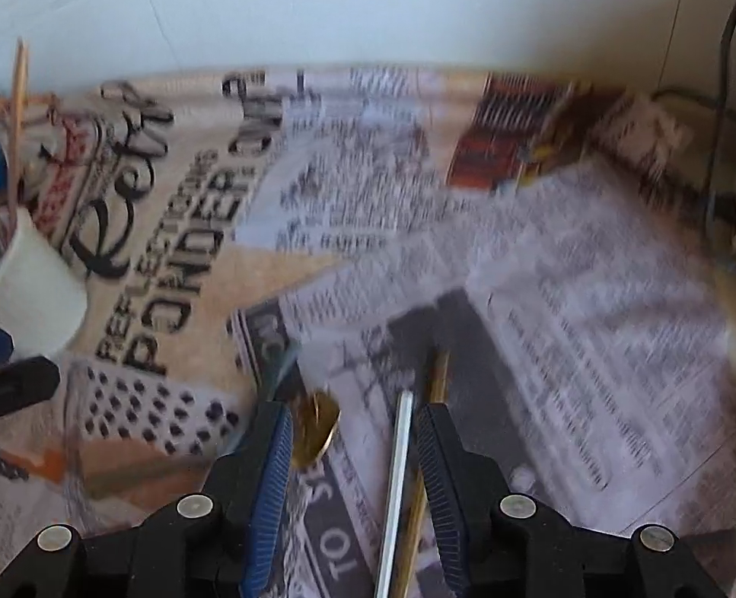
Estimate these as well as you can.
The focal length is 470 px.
Input: Which is closer to where the photo was taken from, the surface at column 677, row 87 or the surface at column 212, row 515?
Output: the surface at column 212, row 515
Input: Checking: how far is the surface at column 272, row 464 from the surface at column 265, row 151 (centimetres)?
Output: around 34.3 centimetres
Input: The surface at column 272, row 464 vs the surface at column 360, row 567: is the first one nearer the camera?
Output: yes
